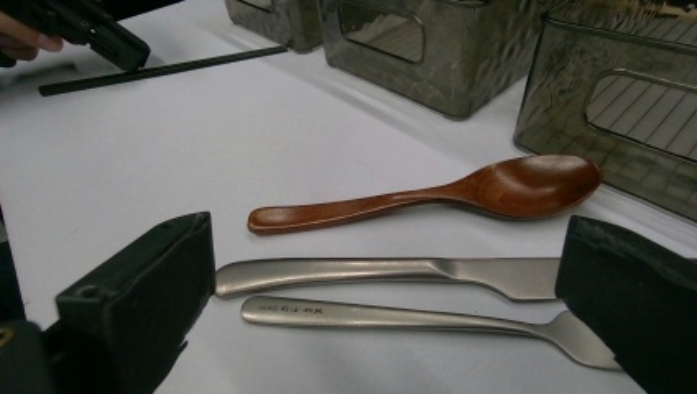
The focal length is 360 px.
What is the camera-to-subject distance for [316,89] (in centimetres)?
29.6

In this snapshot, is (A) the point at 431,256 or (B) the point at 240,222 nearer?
(A) the point at 431,256

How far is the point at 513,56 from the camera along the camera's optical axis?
0.245 meters

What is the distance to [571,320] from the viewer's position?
0.142 meters

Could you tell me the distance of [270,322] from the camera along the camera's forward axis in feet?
0.519

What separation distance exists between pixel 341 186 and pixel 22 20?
0.306 m

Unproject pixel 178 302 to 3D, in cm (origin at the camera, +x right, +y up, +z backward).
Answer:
(-3.5, -2.2, -7.4)

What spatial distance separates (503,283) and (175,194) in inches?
7.68

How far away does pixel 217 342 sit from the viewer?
15.6 cm

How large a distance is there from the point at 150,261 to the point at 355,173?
16.2 centimetres

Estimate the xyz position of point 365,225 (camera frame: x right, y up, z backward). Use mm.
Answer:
(9, -15, -190)

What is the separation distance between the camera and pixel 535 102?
0.196 metres

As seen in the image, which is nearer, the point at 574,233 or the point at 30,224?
the point at 574,233

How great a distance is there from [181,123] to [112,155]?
0.054 m

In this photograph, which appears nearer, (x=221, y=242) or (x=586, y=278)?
(x=586, y=278)

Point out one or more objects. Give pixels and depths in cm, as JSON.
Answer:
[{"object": "wooden spoon", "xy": [428, 197], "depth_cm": 18.6}, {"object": "steel fork", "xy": [395, 317], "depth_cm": 15.3}, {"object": "steel knife", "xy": [370, 273], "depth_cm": 16.7}]

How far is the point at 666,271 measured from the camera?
6.2 cm

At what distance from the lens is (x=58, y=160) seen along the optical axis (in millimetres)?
269
